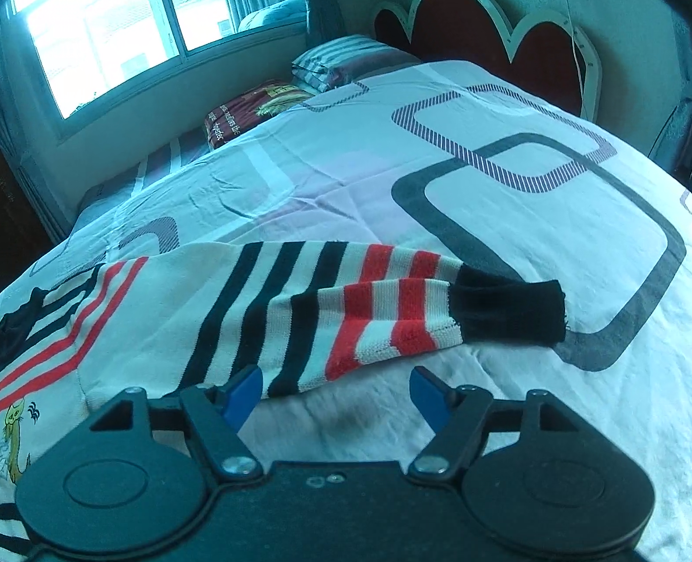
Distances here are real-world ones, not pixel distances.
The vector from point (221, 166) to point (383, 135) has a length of 22.6 centimetres.
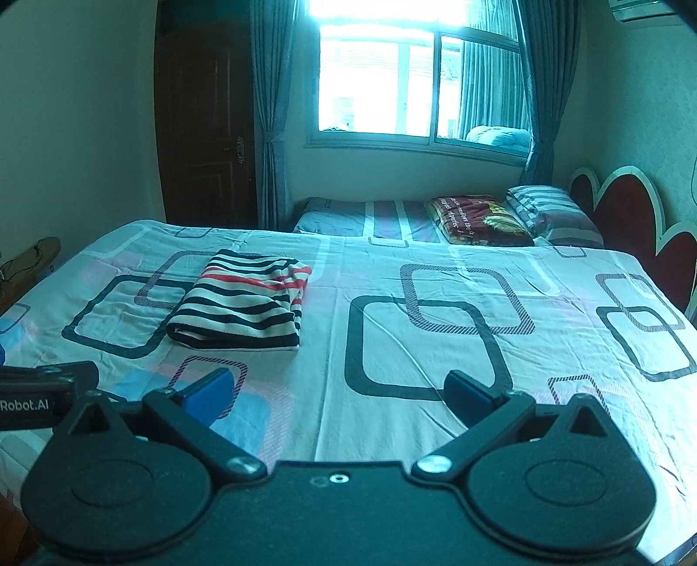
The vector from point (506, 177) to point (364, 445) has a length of 225.7 centimetres.
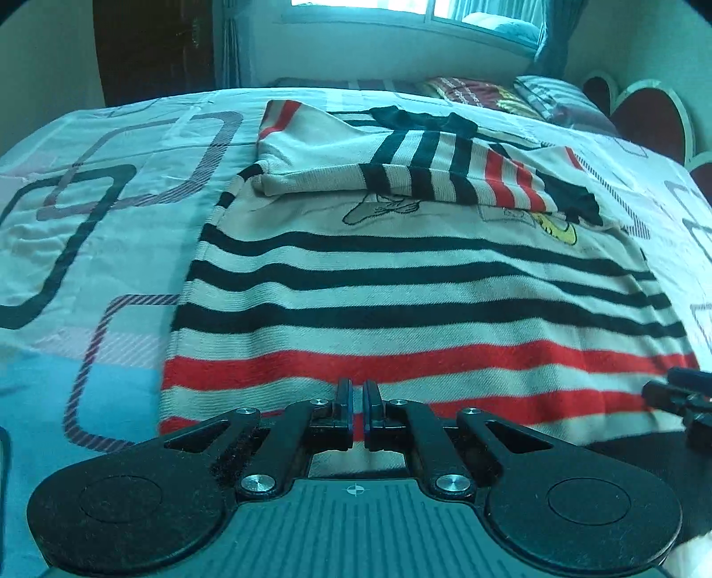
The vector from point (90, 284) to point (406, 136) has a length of 33.4 centimetres.
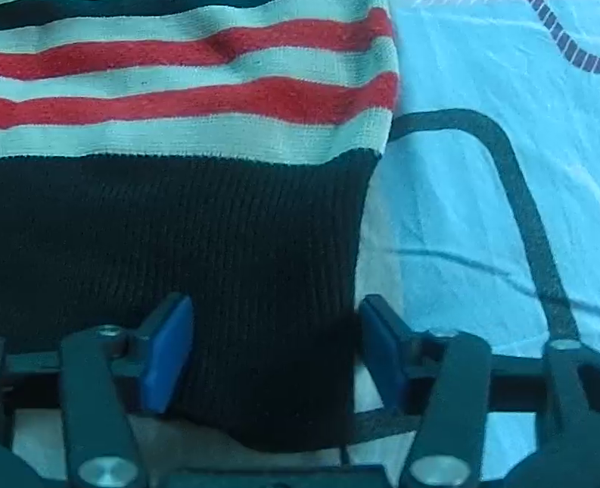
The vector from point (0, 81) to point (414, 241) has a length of 18.9 centimetres.
